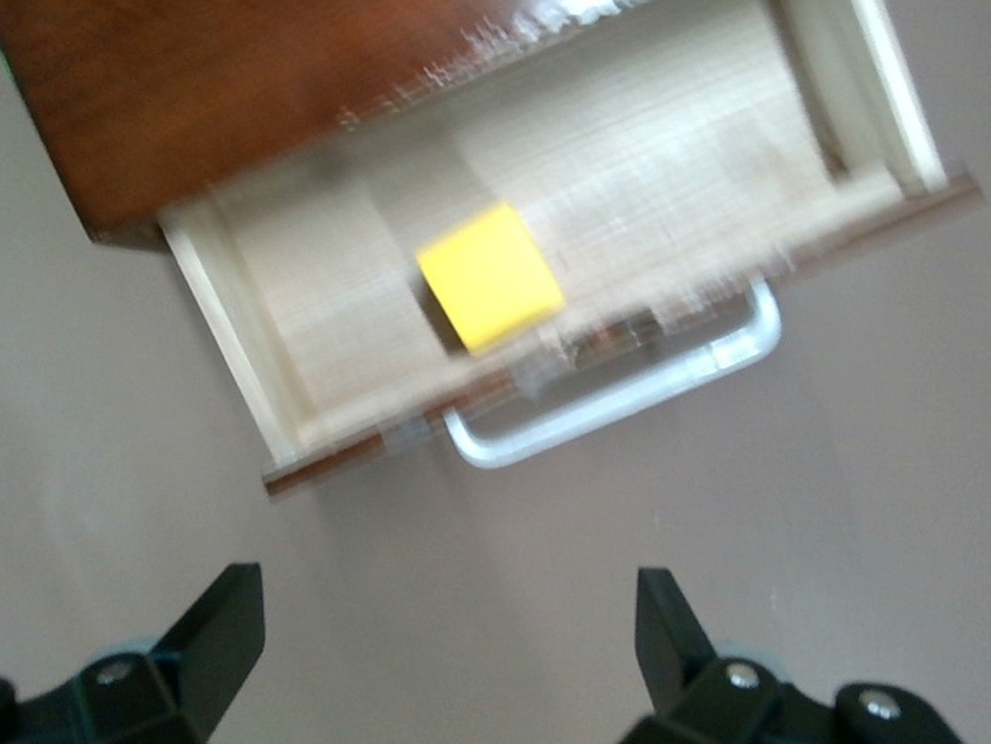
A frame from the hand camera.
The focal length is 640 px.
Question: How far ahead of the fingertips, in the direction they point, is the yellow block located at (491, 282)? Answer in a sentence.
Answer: The yellow block located at (491, 282) lies ahead of the gripper tips, along the gripper axis, by 0.132 metres.

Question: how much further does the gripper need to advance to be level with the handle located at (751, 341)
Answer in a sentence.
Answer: Moving straight along its axis, the tool tip reaches the level of the handle located at (751, 341) after 0.145 metres.

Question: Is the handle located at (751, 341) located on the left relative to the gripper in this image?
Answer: no

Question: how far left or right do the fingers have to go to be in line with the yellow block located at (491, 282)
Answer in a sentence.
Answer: For the fingers to line up with the yellow block located at (491, 282), the hand should shift 0.009 metres right.

